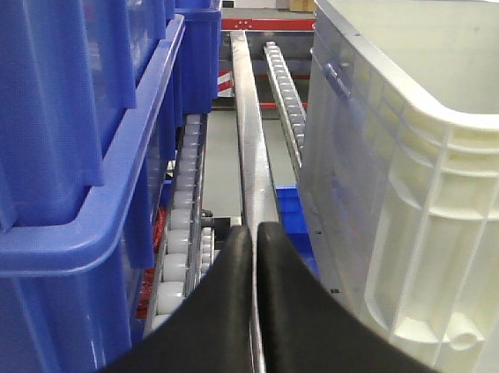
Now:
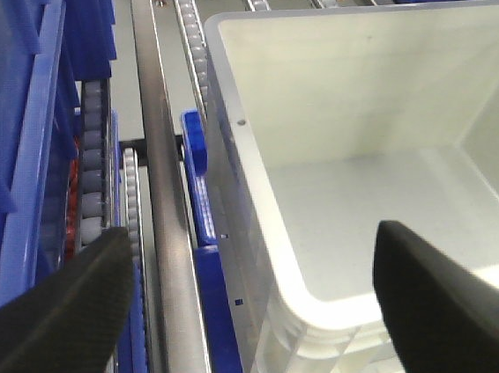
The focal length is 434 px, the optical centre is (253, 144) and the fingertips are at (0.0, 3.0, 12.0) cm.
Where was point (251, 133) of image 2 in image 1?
[366, 39]
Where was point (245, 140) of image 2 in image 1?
[361, 42]
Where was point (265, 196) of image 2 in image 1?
[387, 64]
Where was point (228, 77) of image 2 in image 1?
[341, 18]
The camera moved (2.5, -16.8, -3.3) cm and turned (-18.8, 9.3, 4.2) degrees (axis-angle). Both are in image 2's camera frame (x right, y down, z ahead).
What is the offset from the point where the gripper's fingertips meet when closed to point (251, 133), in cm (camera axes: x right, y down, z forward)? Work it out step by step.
Same point in image 1: (366, 39)
Lens distortion: small
Without the rotation = (366, 39) rotated by (18.8, -9.3, -4.2) degrees = (289, -132)
Shift in y = -132 - 133 = -265 px
Pixels from centre = -132 - 144 = -276 px
Depth = (focal length * move down - pixels from centre * move ahead) / shift = (434 * (-16.8) - (-276) * (-3.3)) / (-265) = (-7291.2 - 910.8) / (-265) = -8202 / (-265) = 31.0 cm
Right of the camera = (x - centre x) * depth / focal length = (251 - 253) * 31.0 / 434 = -0.1 cm
Down from the camera = (y - centre y) * depth / focal length = (133 - 144) * 31.0 / 434 = -0.8 cm
From the fingertips = (right, down, depth) - fingertips = (-0.1, -0.8, 31.0) - (0.0, 3.0, 12.0) = (-0.1, -3.8, 19.0) cm
If I closed now, would that point be between the fingertips? no
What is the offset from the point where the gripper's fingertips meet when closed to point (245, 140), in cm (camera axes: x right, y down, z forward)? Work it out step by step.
Same point in image 1: (361, 42)
Lens distortion: small
Without the rotation = (361, 42) rotated by (18.8, -9.3, -4.2) degrees = (284, -128)
Shift in y = -128 - 140 = -268 px
Pixels from centre = -128 - 144 = -272 px
Depth = (focal length * move down - pixels from centre * move ahead) / shift = (434 * (-16.8) - (-272) * (-3.3)) / (-268) = (-7291.2 - 897.6) / (-268) = -8188.8 / (-268) = 30.6 cm
Right of the camera = (x - centre x) * depth / focal length = (245 - 253) * 30.6 / 434 = -0.6 cm
Down from the camera = (y - centre y) * depth / focal length = (140 - 144) * 30.6 / 434 = -0.3 cm
From the fingertips = (right, down, depth) - fingertips = (-0.6, -0.3, 30.6) - (0.0, 3.0, 12.0) = (-0.6, -3.3, 18.6) cm
If I closed now, would that point be between the fingertips? no
